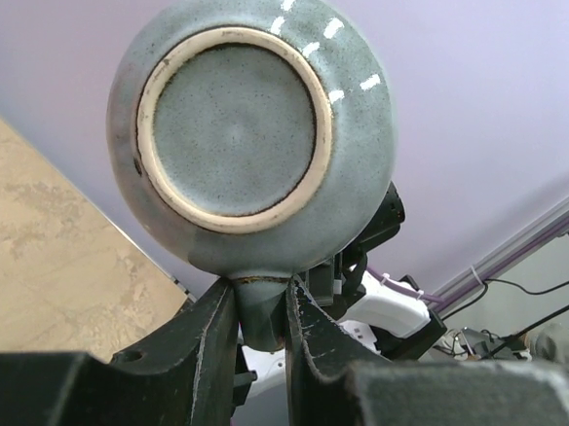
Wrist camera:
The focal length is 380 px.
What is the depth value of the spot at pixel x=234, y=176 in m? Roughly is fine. 0.10 m
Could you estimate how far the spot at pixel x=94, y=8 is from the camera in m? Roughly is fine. 0.66 m
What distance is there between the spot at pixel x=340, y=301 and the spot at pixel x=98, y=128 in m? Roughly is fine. 0.59 m
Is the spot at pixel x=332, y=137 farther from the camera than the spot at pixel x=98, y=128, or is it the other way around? the spot at pixel x=98, y=128
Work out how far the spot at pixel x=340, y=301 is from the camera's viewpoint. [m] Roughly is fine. 0.36 m
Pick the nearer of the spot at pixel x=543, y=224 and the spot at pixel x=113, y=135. the spot at pixel x=113, y=135
